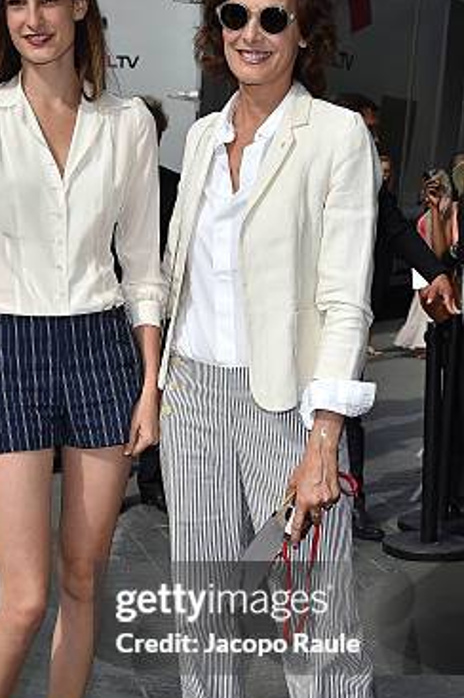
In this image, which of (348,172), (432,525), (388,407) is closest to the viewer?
(348,172)

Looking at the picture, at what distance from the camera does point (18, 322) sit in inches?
125

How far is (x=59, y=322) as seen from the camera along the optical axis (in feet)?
10.4

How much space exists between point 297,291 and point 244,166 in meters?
0.31

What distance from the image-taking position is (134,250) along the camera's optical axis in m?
3.31

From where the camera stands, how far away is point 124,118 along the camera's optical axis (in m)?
3.23

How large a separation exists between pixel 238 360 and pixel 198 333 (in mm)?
116

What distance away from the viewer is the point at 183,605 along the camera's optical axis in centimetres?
325

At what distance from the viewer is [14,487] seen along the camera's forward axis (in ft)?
10.4

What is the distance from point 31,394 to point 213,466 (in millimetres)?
432

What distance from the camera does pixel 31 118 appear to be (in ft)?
10.3

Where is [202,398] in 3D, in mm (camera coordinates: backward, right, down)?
(-3205, -65, 109)

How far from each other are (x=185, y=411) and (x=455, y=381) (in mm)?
3135

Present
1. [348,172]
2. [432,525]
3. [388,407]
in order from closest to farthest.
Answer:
1. [348,172]
2. [432,525]
3. [388,407]

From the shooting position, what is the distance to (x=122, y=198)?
3.23m

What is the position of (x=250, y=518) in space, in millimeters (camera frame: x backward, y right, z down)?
(-3277, 41, 381)

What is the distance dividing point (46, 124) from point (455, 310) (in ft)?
7.03

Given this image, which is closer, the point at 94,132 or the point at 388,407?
the point at 94,132

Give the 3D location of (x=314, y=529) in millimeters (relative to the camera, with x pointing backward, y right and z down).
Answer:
(-3154, 179, 391)

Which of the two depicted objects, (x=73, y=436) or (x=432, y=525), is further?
(x=432, y=525)

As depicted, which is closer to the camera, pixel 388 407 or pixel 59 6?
pixel 59 6

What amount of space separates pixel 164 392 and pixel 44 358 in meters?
0.28

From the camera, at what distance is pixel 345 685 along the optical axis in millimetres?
3133
